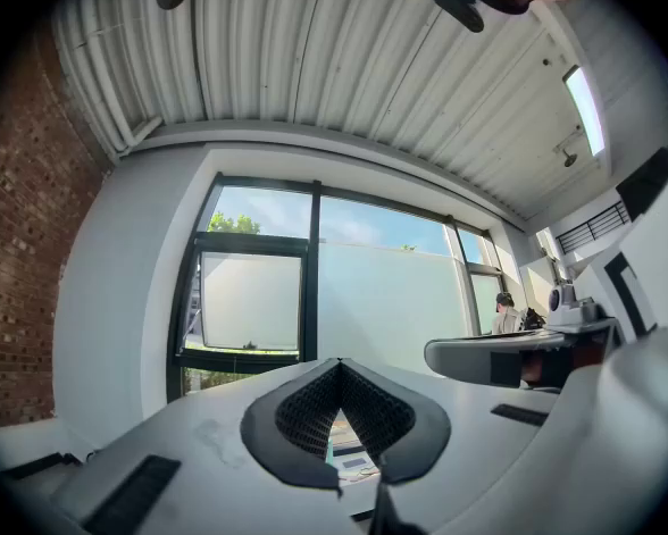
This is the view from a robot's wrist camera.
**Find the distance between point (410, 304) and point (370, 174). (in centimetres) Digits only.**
125.4

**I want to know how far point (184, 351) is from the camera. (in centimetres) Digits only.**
83.0

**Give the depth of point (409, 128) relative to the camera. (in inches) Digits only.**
50.2

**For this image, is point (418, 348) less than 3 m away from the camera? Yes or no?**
Yes.

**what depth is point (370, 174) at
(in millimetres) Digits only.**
1485

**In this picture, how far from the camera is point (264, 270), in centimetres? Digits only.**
130.4

